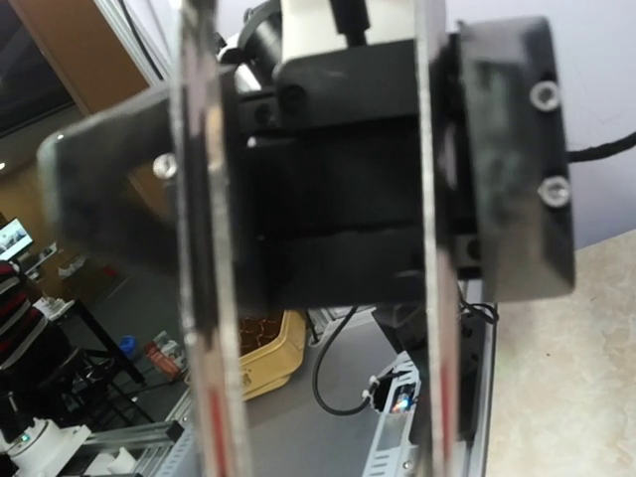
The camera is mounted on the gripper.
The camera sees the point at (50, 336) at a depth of 101 inches.
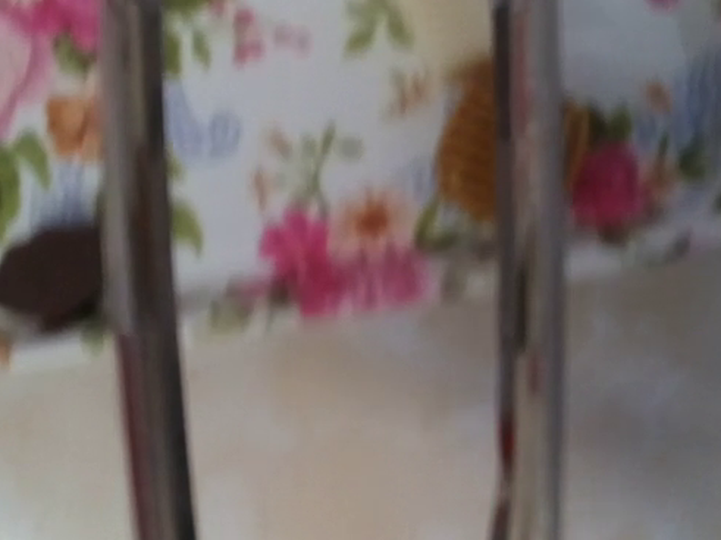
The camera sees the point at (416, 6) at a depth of 6 inches.
